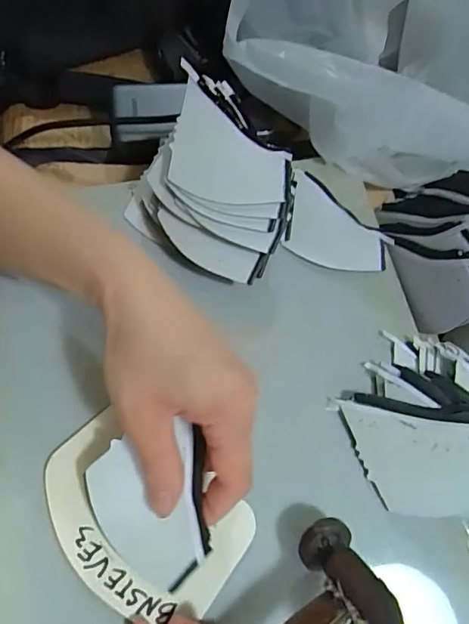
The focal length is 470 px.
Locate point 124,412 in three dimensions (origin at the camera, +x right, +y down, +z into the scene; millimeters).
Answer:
(-52, 48, 222)

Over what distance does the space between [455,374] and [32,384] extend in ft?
0.894

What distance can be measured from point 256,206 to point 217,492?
16.6 cm

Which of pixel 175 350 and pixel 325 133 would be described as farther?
pixel 325 133

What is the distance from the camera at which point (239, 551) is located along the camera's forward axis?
263 mm

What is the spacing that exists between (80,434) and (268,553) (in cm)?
12.9

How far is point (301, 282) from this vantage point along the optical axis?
331 mm

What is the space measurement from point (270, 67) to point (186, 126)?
7.4cm

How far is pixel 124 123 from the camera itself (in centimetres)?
34.9

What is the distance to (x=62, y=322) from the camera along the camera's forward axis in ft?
1.008

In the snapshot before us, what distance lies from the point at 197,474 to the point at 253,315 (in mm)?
114

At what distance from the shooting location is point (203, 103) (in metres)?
0.297

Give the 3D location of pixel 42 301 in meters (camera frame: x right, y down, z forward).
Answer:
(-0.127, -0.007, 0.309)

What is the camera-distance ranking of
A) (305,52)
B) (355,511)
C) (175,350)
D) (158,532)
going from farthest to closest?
(305,52) → (355,511) → (158,532) → (175,350)

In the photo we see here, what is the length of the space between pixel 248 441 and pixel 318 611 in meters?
0.088

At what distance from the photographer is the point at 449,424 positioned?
0.273 m

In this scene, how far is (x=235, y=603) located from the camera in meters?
0.255

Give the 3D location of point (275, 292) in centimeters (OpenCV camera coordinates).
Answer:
(2.9, -1.4, 32.8)

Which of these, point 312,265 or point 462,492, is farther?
point 312,265

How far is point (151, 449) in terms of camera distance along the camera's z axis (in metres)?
0.227

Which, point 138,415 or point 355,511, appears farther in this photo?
point 355,511

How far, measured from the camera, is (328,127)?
1.104 ft

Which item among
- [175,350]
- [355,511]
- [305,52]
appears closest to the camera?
[175,350]
